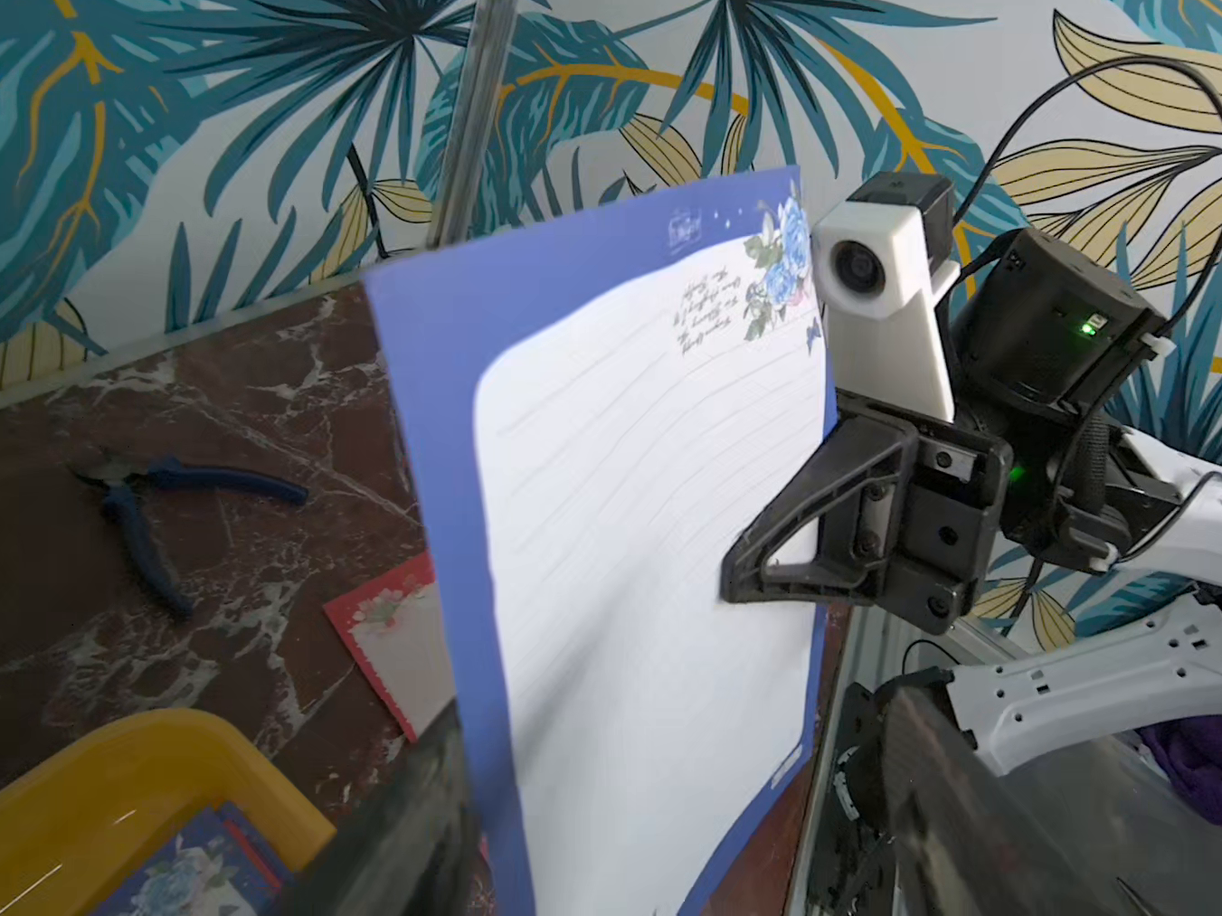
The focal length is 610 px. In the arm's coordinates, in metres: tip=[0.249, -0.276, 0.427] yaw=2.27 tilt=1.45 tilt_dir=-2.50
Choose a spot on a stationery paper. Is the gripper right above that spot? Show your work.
Stationery paper: pixel (609, 367)
Spot straight below the gripper: (542, 880)
Error right in the image ≈ -0.025 m (measured parallel to the ground, though from here the point appears right of the landing spot)
Error up in the image ≈ 0.051 m
Image right, in the arm's axes = (cos(yaw), sin(yaw)) = (cos(2.27), sin(2.27)) = (-0.644, 0.765)
Image up, in the arm's axes = (-sin(yaw), cos(yaw)) = (-0.765, -0.644)
Move = error right × image right + error up × image up = -0.025 × (-0.644, 0.765) + 0.051 × (-0.765, -0.644) = (-0.023, -0.052) m
Target = tip + move = (0.249, -0.276) + (-0.023, -0.052) = (0.226, -0.328) m
Distance to move = √((-0.023)² + (-0.052)²) = 0.057 m
Lined up (within 0.02 m)? 0.057 ≥ 0.02, so no
